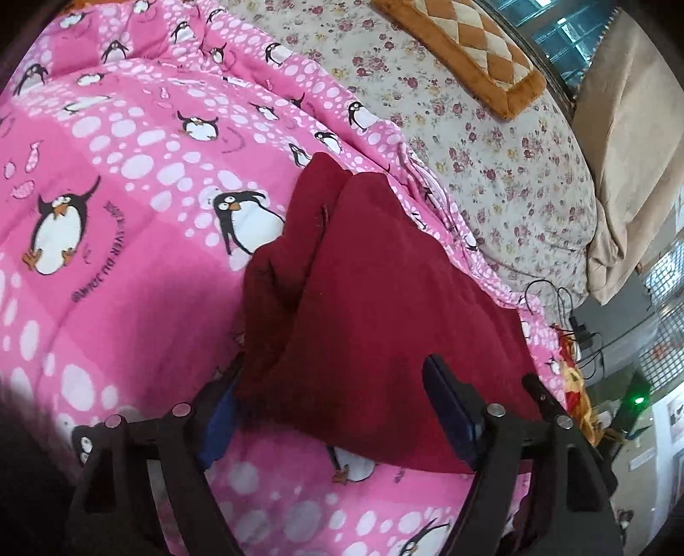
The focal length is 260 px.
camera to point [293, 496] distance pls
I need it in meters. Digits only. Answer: 0.088
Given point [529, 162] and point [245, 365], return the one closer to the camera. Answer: point [245, 365]
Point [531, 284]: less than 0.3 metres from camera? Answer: no
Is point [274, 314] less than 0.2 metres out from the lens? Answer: yes
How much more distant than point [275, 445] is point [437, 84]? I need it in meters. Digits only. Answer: 0.284
